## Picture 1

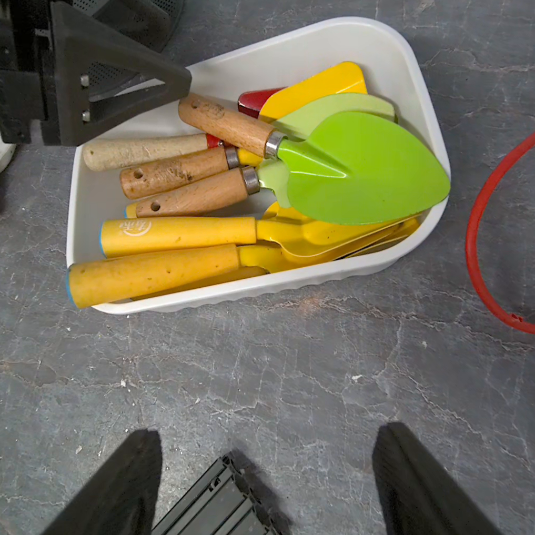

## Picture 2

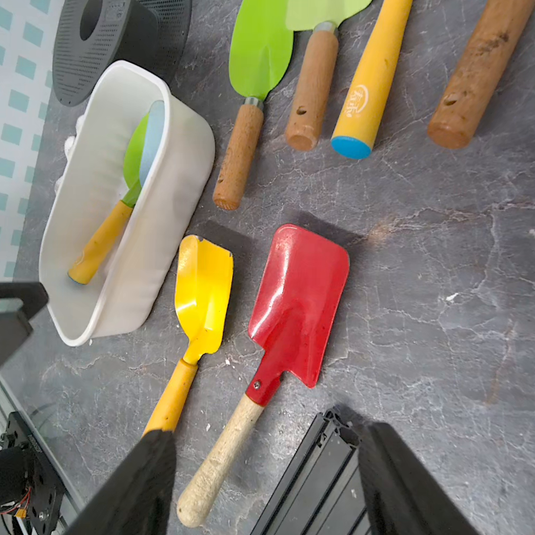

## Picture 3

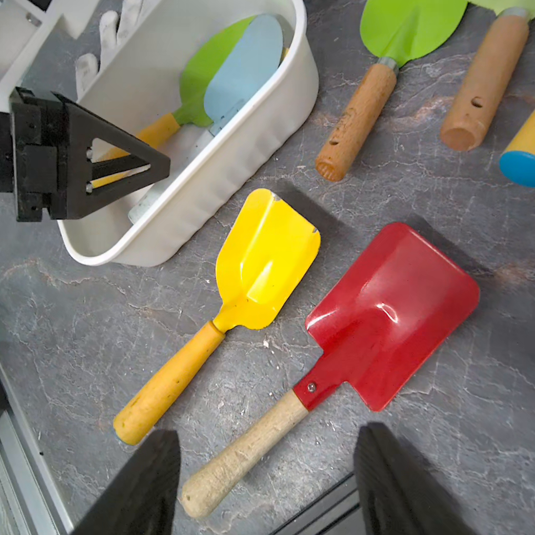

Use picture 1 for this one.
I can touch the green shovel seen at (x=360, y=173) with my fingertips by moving 0.056 metres right, 0.032 metres up and 0.154 metres forward.
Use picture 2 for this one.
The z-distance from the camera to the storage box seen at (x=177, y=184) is 0.303 metres.
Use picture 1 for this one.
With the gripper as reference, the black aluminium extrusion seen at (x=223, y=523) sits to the left.
